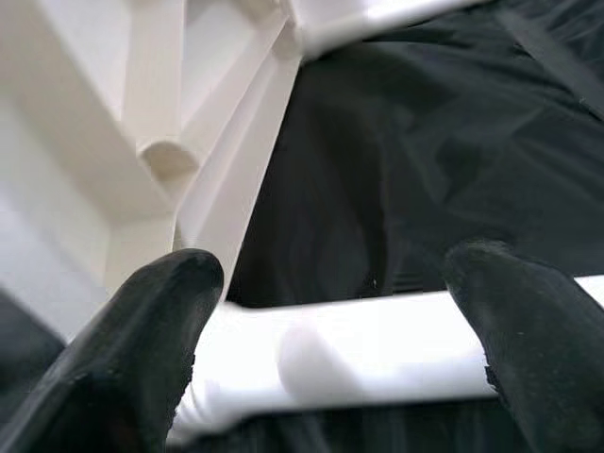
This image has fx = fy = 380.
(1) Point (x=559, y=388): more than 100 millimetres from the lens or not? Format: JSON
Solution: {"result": false}
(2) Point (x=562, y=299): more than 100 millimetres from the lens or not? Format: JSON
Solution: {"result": false}
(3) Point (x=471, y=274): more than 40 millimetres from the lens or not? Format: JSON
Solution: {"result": true}
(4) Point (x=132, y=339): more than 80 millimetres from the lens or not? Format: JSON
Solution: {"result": false}
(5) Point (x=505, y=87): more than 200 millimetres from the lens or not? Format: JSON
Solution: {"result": true}
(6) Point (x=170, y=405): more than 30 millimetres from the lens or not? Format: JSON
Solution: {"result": true}
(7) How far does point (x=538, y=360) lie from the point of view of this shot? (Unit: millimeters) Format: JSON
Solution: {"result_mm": 64}
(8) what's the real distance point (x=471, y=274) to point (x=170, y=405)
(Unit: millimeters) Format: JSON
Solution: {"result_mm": 68}
